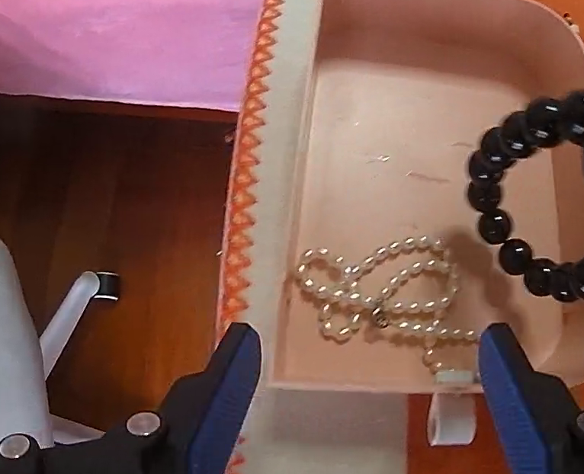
Q1. depth of pixel (524, 388)
[inches] Return JSON.
A1. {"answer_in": 3.3}

Q2. For my depth test, please say which of pixel (498, 320) and pixel (133, 289) is the farther object. Return JSON.
A2. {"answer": "pixel (133, 289)"}

Q3. How much distance separates the camera from pixel (462, 186) in inches? Return JSON.
A3. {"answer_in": 8.1}

Q4. Work out how far pixel (428, 110) is from the camera's viewpoint. [inches] Return JSON.
A4. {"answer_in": 8.5}

